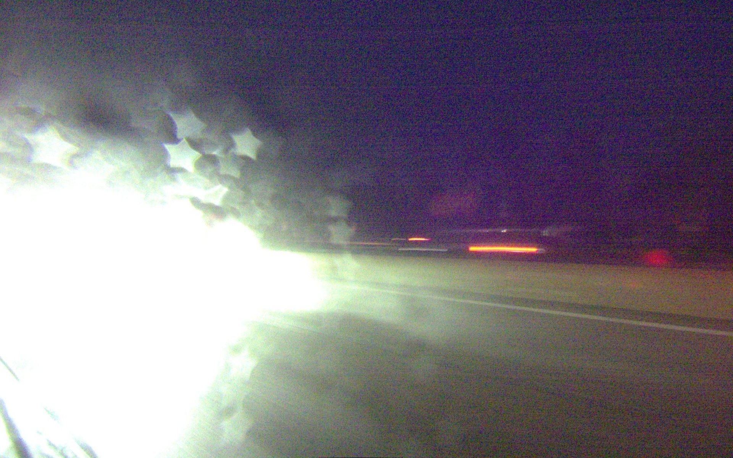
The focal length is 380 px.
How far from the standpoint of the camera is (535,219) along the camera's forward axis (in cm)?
1633

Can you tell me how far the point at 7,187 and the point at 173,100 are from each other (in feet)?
13.5

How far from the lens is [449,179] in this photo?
11.5 metres

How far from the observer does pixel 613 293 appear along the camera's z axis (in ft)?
24.0

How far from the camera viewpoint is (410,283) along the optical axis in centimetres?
1054

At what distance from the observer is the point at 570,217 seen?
25.8m

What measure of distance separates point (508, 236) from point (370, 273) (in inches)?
328

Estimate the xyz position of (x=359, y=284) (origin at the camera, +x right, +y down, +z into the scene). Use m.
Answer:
(-0.04, 1.64, 11.31)

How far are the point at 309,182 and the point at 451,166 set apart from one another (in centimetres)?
967

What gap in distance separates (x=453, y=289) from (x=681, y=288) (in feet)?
14.4

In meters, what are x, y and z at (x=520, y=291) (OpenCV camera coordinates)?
(3.57, 1.38, 8.50)

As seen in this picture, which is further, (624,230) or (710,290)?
(624,230)

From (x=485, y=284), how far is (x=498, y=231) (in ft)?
29.4

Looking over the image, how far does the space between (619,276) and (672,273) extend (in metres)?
0.80

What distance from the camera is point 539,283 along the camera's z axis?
8346 mm

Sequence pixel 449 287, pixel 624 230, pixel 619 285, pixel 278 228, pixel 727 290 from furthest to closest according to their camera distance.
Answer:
pixel 278 228, pixel 624 230, pixel 449 287, pixel 619 285, pixel 727 290

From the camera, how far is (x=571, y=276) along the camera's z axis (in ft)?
26.0

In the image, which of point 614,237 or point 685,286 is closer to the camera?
point 685,286

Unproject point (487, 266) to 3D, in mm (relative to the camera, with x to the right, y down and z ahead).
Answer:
(3054, 915, 9174)

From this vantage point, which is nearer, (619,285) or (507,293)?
(619,285)

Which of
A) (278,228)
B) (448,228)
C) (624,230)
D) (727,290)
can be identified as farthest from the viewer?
(278,228)

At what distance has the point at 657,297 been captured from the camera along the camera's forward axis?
6.87 m

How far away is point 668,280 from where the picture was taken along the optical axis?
6855 millimetres
